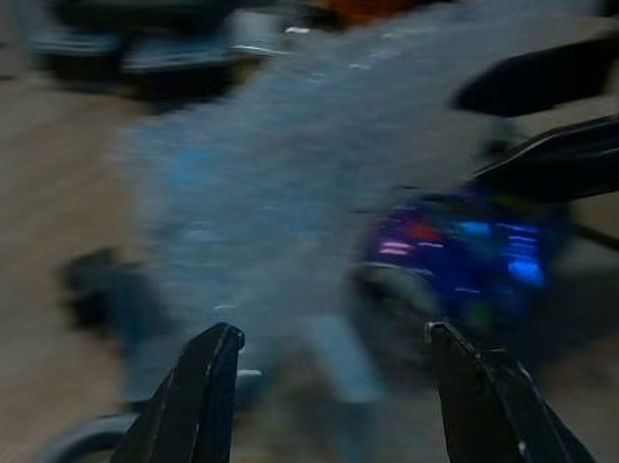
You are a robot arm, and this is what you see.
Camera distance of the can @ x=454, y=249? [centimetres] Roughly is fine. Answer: 24 centimetres.
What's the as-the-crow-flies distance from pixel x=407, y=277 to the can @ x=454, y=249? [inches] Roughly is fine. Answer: 1 inch.
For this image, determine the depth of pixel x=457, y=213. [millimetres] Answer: 246 millimetres.
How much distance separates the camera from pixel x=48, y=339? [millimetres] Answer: 269 millimetres.
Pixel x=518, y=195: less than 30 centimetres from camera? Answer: Yes.
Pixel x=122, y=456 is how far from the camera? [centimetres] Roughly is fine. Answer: 7 centimetres.
